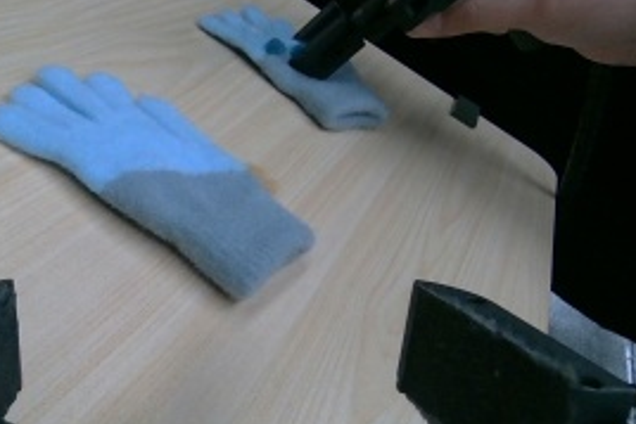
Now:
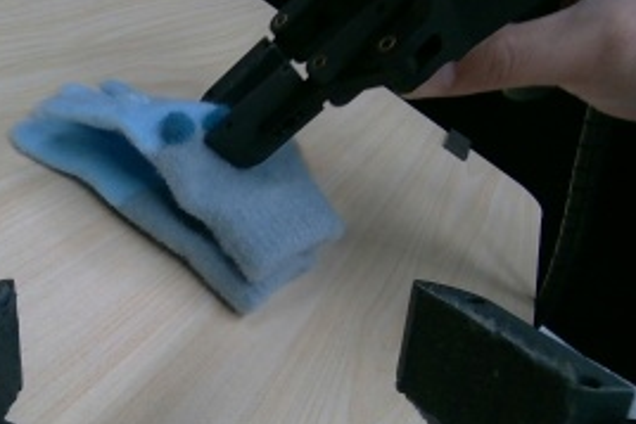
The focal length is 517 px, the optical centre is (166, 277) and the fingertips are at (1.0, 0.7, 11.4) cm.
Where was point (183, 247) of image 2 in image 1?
[171, 233]
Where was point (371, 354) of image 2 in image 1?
[376, 339]
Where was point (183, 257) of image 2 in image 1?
[172, 243]
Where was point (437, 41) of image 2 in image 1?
out of view
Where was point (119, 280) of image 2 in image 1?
[103, 271]
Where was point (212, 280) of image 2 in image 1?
[202, 267]
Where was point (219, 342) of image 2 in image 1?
[212, 332]
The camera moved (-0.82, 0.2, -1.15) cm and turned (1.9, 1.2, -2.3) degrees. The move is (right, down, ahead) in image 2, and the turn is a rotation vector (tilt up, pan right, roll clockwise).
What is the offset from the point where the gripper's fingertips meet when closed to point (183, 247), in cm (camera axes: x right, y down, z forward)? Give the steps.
Same point in image 1: (171, 233)
Lens distortion: small
With the camera's turn undone = (171, 233) rotated by (-1.9, -1.2, 2.3) degrees = (162, 250)
Disparity in x = 162 - 183 = -21 px
Pixels from centre = 162 - 166 = -4 px
Depth = (focal length * move right - pixels from centre * move ahead) / disparity = (517 * (-0.82) - (-4) * (-1.15)) / (-21) = (-423.94 - 4.6) / (-21) = -428.54 / (-21) = 20.4 cm
Right of the camera = (x - centre x) * depth / focal length = (183 - 166) * 20.4 / 517 = 0.7 cm
Down from the camera = (y - centre y) * depth / focal length = (247 - 277) * 20.4 / 517 = -1.2 cm
Offset = (right, down, depth) - fingertips = (0.7, -1.2, 20.4) - (1.0, 0.7, 11.4) = (-0.3, -1.9, 9.0) cm
Would the fingertips close on that exact spot? no
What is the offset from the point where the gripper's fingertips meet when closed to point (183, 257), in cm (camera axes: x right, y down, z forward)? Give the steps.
Same point in image 1: (172, 243)
Lens distortion: small
With the camera's turn undone = (172, 243) rotated by (-1.9, -1.2, 2.3) degrees = (162, 260)
Disparity in x = 162 - 183 = -21 px
Pixels from centre = 162 - 166 = -4 px
Depth = (focal length * move right - pixels from centre * move ahead) / disparity = (517 * (-0.82) - (-4) * (-1.15)) / (-21) = (-423.94 - 4.6) / (-21) = -428.54 / (-21) = 20.4 cm
Right of the camera = (x - centre x) * depth / focal length = (183 - 166) * 20.4 / 517 = 0.7 cm
Down from the camera = (y - centre y) * depth / focal length = (257 - 277) * 20.4 / 517 = -0.8 cm
Offset = (right, down, depth) - fingertips = (0.7, -0.8, 20.4) - (1.0, 0.7, 11.4) = (-0.3, -1.5, 9.0) cm
Would the fingertips close on that exact spot? no
